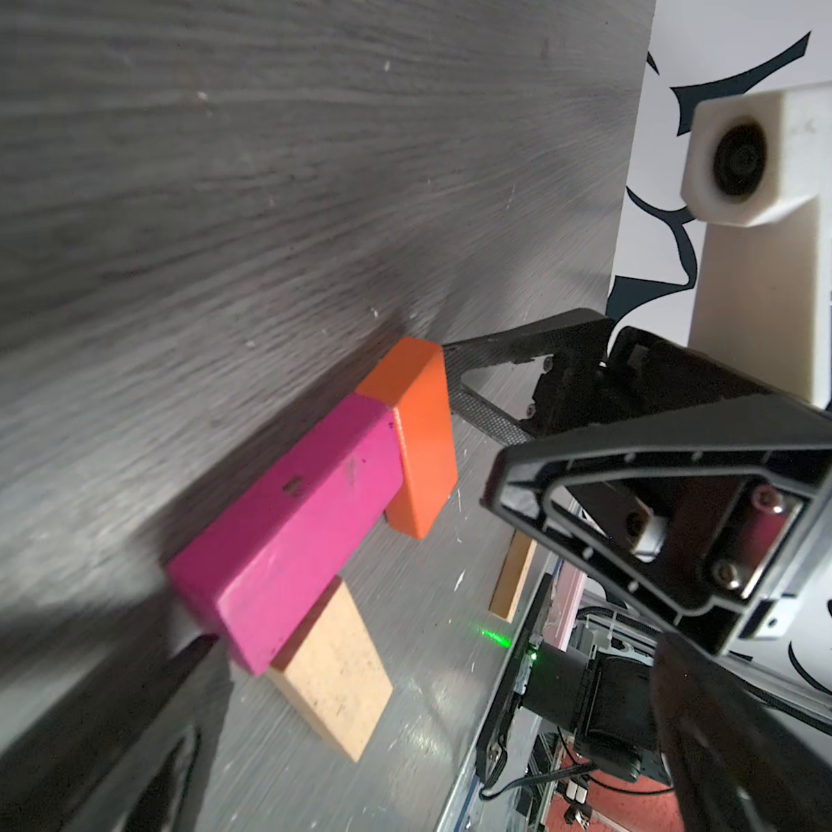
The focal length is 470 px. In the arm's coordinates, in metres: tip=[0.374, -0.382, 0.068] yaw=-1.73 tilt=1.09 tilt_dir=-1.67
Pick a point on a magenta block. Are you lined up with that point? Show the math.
Magenta block: pixel (252, 573)
Spot straight below the gripper: (310, 603)
Gap right in the image ~ -0.013 m
Gap up in the image ~ 0.020 m
Image right, in the arm's axes = (cos(yaw), sin(yaw)) = (cos(-1.73), sin(-1.73)) = (-0.159, -0.987)
Image up, in the arm's axes = (-sin(yaw), cos(yaw)) = (0.987, -0.159)
Move = gap right * image right + gap up * image up = -0.013 * (-0.159, -0.987) + 0.020 * (0.987, -0.159) = (0.022, 0.010) m
Target = tip + move = (0.374, -0.382) + (0.022, 0.010) = (0.396, -0.372) m
Length of the move = sqrt(0.022**2 + 0.010**2) = 0.024 m
Lined up (within 0.02 m)? 0.024 >= 0.02, so no
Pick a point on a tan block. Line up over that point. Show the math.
Tan block: pixel (326, 671)
Spot straight below the gripper: (310, 603)
Gap right in the image ~ 0.004 m
Gap up in the image ~ -0.028 m
Image right, in the arm's axes = (cos(yaw), sin(yaw)) = (cos(-1.73), sin(-1.73)) = (-0.159, -0.987)
Image up, in the arm's axes = (-sin(yaw), cos(yaw)) = (0.987, -0.159)
Move = gap right * image right + gap up * image up = 0.004 * (-0.159, -0.987) + (-0.028) * (0.987, -0.159) = (-0.028, 0.001) m
Target = tip + move = (0.374, -0.382) + (-0.028, 0.001) = (0.346, -0.381) m
Length of the move = sqrt((-0.028)**2 + 0.001**2) = 0.028 m
Already lined up (within 0.02 m)? 0.028 >= 0.02, so no
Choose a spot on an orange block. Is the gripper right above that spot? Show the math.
Orange block: pixel (409, 383)
Spot straight below the gripper: (310, 603)
Gap right in the image ~ 0.044 m
Gap up in the image ~ 0.037 m
Image right, in the arm's axes = (cos(yaw), sin(yaw)) = (cos(-1.73), sin(-1.73)) = (-0.159, -0.987)
Image up, in the arm's axes = (-sin(yaw), cos(yaw)) = (0.987, -0.159)
Move = gap right * image right + gap up * image up = 0.044 * (-0.159, -0.987) + 0.037 * (0.987, -0.159) = (0.030, -0.049) m
Target = tip + move = (0.374, -0.382) + (0.030, -0.049) = (0.404, -0.431) m
Length of the move = sqrt(0.030**2 + (-0.049)**2) = 0.057 m
Lined up (within 0.02 m)? 0.057 >= 0.02, so no
